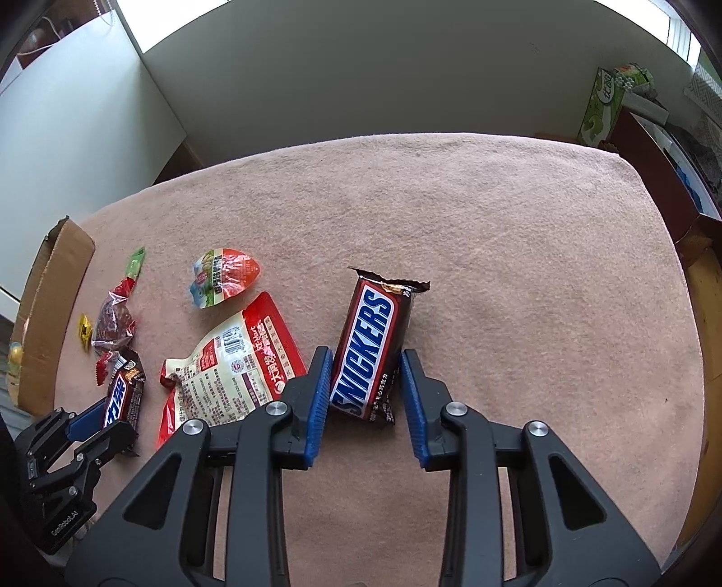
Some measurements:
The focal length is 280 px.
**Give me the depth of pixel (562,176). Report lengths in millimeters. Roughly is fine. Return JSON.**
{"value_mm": 161}

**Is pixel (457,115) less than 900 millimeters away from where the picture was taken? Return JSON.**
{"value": true}

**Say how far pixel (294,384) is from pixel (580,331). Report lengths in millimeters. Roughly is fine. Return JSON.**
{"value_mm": 144}

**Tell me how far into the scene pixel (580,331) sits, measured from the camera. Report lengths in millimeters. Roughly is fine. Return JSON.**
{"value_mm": 114}

